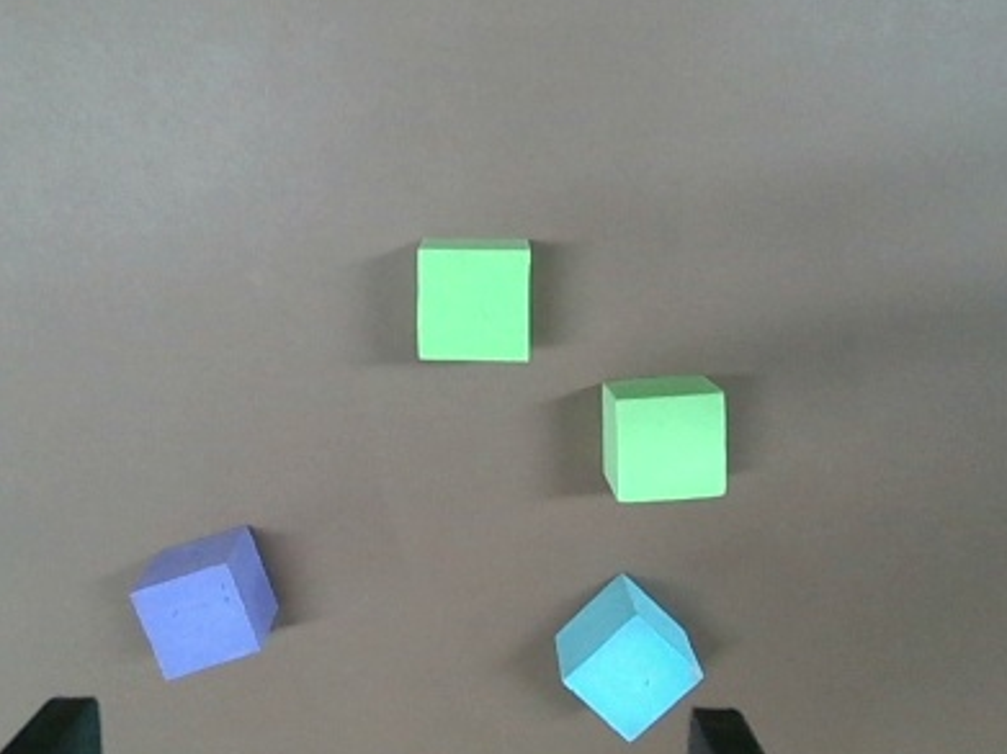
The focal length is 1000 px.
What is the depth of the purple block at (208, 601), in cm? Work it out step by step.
Actual size ≈ 7.8 cm
Endpoints: (142, 624), (269, 582)
Size in the image = √((269 - 142)² + (624 - 582)²) = 134 px
Depth = focal length · actual size / size in the image = 1000 · 7.8 / 134 = 58.2 cm
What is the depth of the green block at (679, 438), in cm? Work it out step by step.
Actual size ≈ 6.7 cm
Endpoints: (603, 438), (724, 438)
Size in the image = 724 - 603 = 121 px
Depth = focal length · actual size / size in the image = 1000 · 6.7 / 121 = 55.4 cm
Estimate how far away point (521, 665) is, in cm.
64.6
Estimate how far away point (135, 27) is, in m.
0.560
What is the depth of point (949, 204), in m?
0.581
